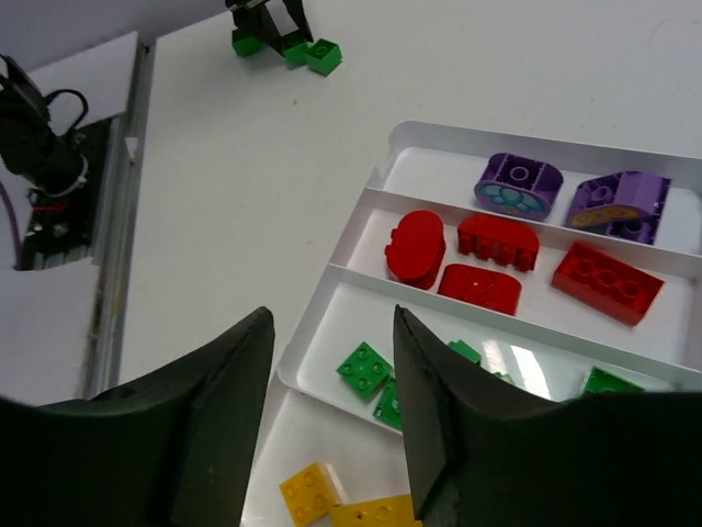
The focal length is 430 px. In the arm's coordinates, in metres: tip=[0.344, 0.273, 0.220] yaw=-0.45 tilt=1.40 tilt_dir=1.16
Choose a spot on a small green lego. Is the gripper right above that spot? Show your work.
Small green lego: at (386, 412)
Spot straight below the gripper: (404, 419)
Error right in the picture ≈ -0.011 m
Error up in the picture ≈ 0.004 m
Picture right, in the arm's axes = (cos(yaw), sin(yaw)) = (cos(-0.45), sin(-0.45)) = (0.900, -0.435)
Picture up, in the arm's axes = (-sin(yaw), cos(yaw)) = (0.435, 0.900)
Move = error right × picture right + error up × picture up = -0.011 × (0.900, -0.435) + 0.004 × (0.435, 0.900) = (-0.008, 0.008) m
New position = tip + move = (0.344, 0.273) + (-0.008, 0.008) = (0.336, 0.281) m
Distance to move = √((-0.008)² + 0.008²) = 0.011 m
Lined up (within 0.02 m)? 0.011 < 0.02, so yes
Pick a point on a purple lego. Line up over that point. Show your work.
Purple lego: at (518, 186)
Spot straight below the gripper: (404, 419)
Error right in the picture ≈ 0.106 m
Error up in the picture ≈ 0.168 m
Picture right, in the arm's axes = (cos(yaw), sin(yaw)) = (cos(-0.45), sin(-0.45)) = (0.900, -0.435)
Picture up, in the arm's axes = (-sin(yaw), cos(yaw)) = (0.435, 0.900)
Move = error right × picture right + error up × picture up = 0.106 × (0.900, -0.435) + 0.168 × (0.435, 0.900) = (0.168, 0.105) m
New position = tip + move = (0.344, 0.273) + (0.168, 0.105) = (0.512, 0.378) m
Distance to move = √(0.168² + 0.105²) = 0.198 m
Lined up before the move (within 0.02 m)? 0.198 ≥ 0.02, so no
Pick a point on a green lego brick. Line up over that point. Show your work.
Green lego brick: at (364, 370)
Spot straight below the gripper: (404, 419)
Error right in the picture ≈ -0.025 m
Error up in the picture ≈ 0.033 m
Picture right, in the arm's axes = (cos(yaw), sin(yaw)) = (cos(-0.45), sin(-0.45)) = (0.900, -0.435)
Picture up, in the arm's axes = (-sin(yaw), cos(yaw)) = (0.435, 0.900)
Move = error right × picture right + error up × picture up = -0.025 × (0.900, -0.435) + 0.033 × (0.435, 0.900) = (-0.008, 0.041) m
New position = tip + move = (0.344, 0.273) + (-0.008, 0.041) = (0.336, 0.314) m
Distance to move = √((-0.008)² + 0.041²) = 0.042 m
Lined up before the move (within 0.02 m)? 0.042 ≥ 0.02, so no
